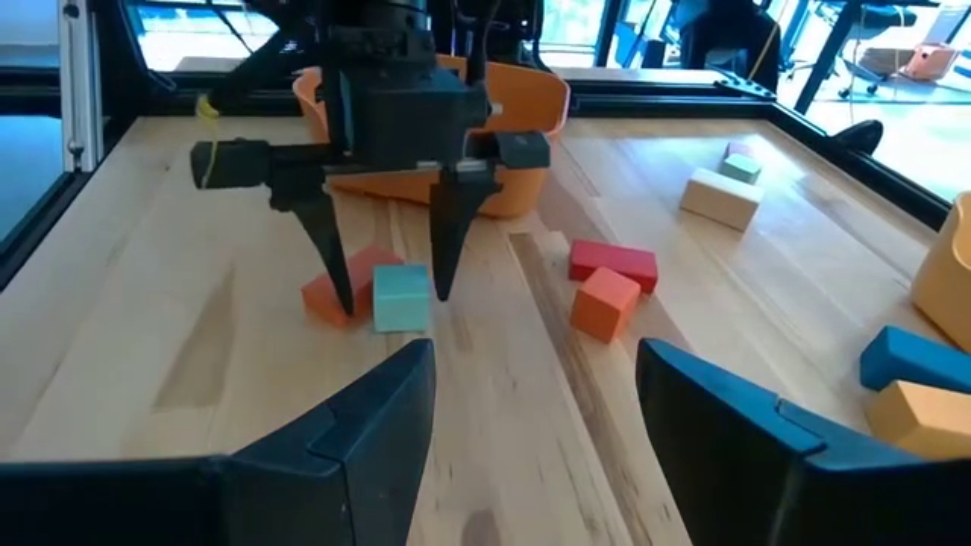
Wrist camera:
### Were the teal block at (402, 285) and the blue block at (905, 357) swapped, would the camera then see the blue block at (905, 357) to the left or right of the teal block at (402, 285)?
[A] right
[B] left
[B]

### Counting objects from the left edge of the photo, would the orange block at (604, 302) be counted before the blue block at (905, 357)?
[A] yes
[B] no
[A]

### If this photo were mirrored horizontally, on which side of the orange block at (604, 302) would the gripper appear, right or left?
[A] left
[B] right
[B]

